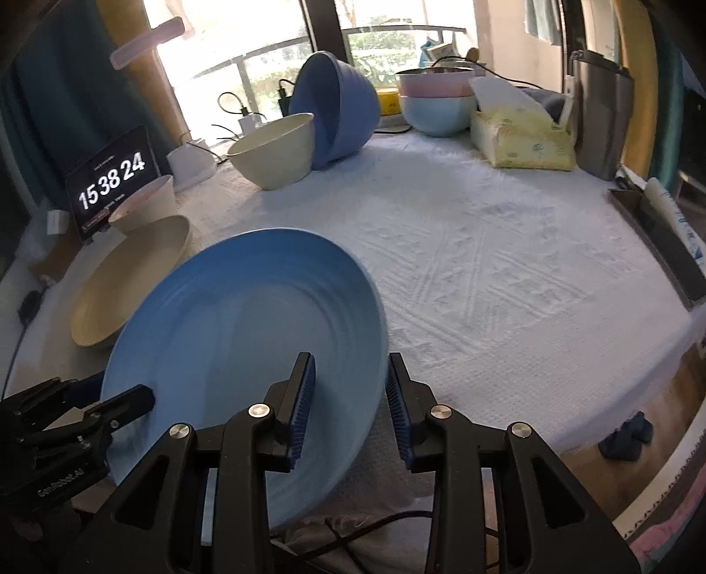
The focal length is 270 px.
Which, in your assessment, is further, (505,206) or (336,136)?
(336,136)

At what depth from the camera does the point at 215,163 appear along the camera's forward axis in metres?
0.451

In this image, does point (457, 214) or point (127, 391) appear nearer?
point (127, 391)

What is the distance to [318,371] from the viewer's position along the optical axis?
131 mm

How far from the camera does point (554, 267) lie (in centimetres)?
14.9

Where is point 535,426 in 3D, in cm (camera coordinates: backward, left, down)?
(-9.5, -8.9, 6.6)

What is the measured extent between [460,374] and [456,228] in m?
0.119

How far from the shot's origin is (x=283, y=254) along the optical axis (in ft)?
0.576

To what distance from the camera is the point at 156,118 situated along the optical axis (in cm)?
37.6

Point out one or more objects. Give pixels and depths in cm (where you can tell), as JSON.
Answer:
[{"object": "grey canister", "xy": [605, 115]}, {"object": "dark tray", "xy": [662, 238]}, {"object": "tissue pack", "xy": [521, 137], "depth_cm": 22.0}]

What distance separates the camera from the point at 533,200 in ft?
0.660

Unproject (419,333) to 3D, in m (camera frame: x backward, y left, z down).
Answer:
(-0.145, -0.039, 0.025)

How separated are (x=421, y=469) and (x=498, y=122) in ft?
1.029

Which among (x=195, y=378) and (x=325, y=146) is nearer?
(x=195, y=378)

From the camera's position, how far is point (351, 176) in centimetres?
29.1

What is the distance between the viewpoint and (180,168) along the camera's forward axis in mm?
420

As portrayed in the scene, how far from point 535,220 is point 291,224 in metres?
0.218

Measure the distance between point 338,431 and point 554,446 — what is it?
0.105 m
